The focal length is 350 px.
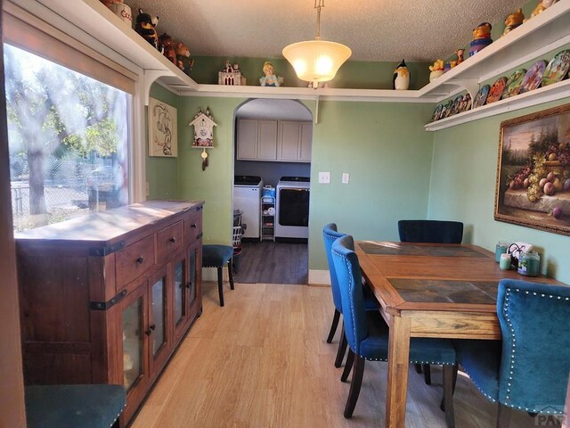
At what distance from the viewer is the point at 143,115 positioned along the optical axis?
268 cm

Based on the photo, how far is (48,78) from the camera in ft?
5.56

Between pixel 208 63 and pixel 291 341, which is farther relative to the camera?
pixel 208 63

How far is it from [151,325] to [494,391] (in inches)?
62.7

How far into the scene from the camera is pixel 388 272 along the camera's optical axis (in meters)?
1.89

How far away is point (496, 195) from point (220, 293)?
2.27 m

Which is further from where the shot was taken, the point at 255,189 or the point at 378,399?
the point at 255,189

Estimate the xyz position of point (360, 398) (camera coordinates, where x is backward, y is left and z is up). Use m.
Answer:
(-1.94, -0.42, -1.02)

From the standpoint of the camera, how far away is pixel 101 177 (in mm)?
2277

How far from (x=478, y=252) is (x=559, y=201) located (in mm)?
708

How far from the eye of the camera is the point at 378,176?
11.8ft

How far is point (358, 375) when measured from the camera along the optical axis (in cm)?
175

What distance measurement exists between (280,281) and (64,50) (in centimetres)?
283

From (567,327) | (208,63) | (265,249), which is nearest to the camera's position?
(567,327)

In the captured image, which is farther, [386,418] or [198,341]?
[198,341]

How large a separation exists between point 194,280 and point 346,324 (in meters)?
1.35

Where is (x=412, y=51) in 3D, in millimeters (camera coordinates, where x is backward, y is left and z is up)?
(-3148, -1150, 1463)

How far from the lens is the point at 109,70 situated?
216 centimetres

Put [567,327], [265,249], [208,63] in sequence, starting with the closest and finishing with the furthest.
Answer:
[567,327]
[208,63]
[265,249]

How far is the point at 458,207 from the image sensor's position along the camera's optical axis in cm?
292

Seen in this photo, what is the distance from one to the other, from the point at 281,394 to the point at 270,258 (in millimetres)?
2880

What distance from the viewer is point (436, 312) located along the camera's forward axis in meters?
1.43

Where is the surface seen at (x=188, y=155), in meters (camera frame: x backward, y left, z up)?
(-3.58, 0.99, 0.60)
